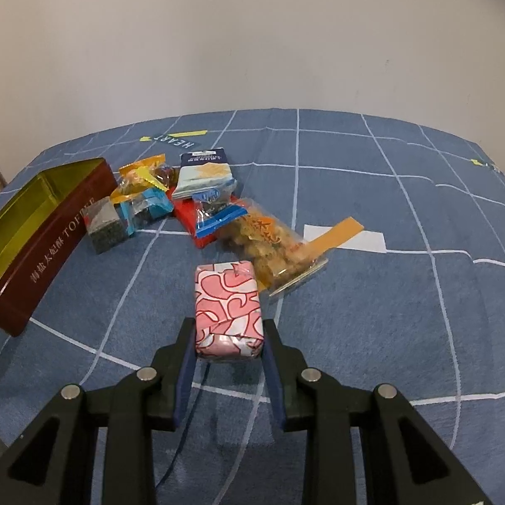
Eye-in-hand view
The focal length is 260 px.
Does the pink-and-white wrapped block at (225, 303) have a width larger than 7 centimeters? True or false?

False.

For moving the pink-and-white wrapped block at (225, 303) to the silver block at (105, 223), state the direction in the image: up or down.

up

Getting the silver block at (105, 223) to the pink-and-white wrapped block at (225, 303) means moving it which way on screen, right or left?

right

Judging by depth from the camera, is the pink-and-white wrapped block at (225, 303) farther or closer than the silver block at (105, 223)?

closer

